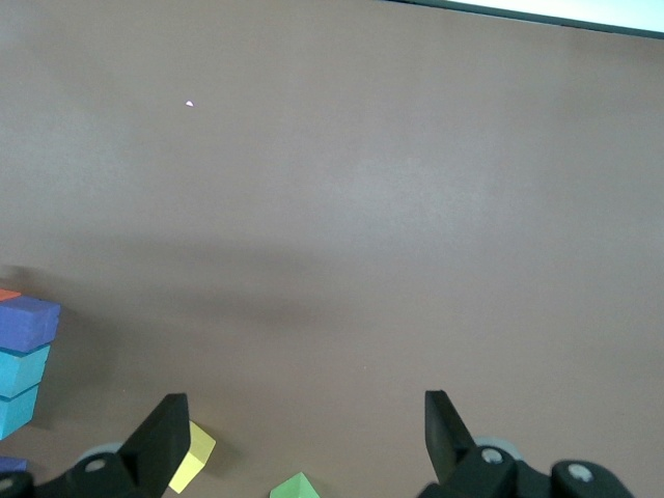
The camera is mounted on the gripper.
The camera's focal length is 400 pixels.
Prompt: Along the viewing direction, how far away is pixel [542, 232], in cm? Tell me briefly.
Response: 60.5 centimeters.

Prompt: Estimate how far from the lens pixel [129, 360] is. Measure in cm. Tell me briefly.
Response: The depth is 62.2 centimeters.

Prompt: Roughly how far is pixel [615, 109] from pixel [238, 477] in the actual scene, in cm? Tell me briefly.
Response: Roughly 81.1 centimeters in a straight line.

Prompt: How far away does pixel [551, 340] sit from the point where this was shot, in cm? Tell me briefly.
Response: Somewhere near 61.8 centimeters.

Prompt: depth from camera for pixel [363, 79]
Measure in cm. Tell me briefly.
Response: Depth: 58.8 centimeters.

Prompt: How far do you reckon pixel [398, 346] is from pixel [363, 79], in cm? Tell me briefly.
Response: Around 40.4 centimeters, point to point.

Prompt: Could you estimate how far pixel [615, 109] is from the camera, in cm? Tell me briefly.
Response: Pixel [615, 109] sits about 59.0 centimeters away.

Prompt: Depth to pixel [398, 346], please. Measure in cm. Tell me briefly.
Response: I'd say 61.9 centimeters.

